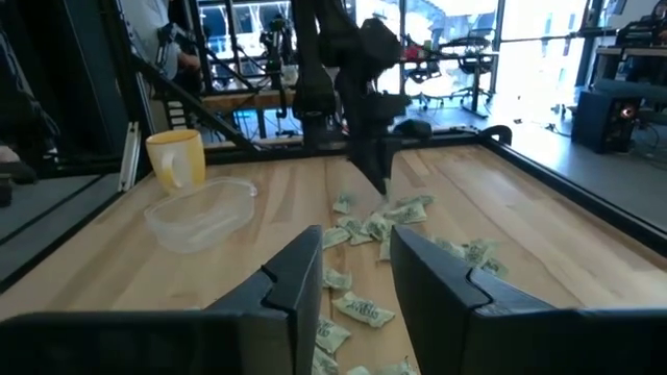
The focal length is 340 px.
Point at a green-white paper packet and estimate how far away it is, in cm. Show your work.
Location: (357, 307)
Edges: (340, 298), (386, 321)
Apparent size = √((386 - 340)² + (321 - 298)²) = 51 px
Actual size ≈ 5.0 cm
Depth = focal length · actual size / apparent size = 340 · 5.0 / 51 = 33.3 cm
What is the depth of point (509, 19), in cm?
401.8
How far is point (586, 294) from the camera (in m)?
0.315
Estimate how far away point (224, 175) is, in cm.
67.1
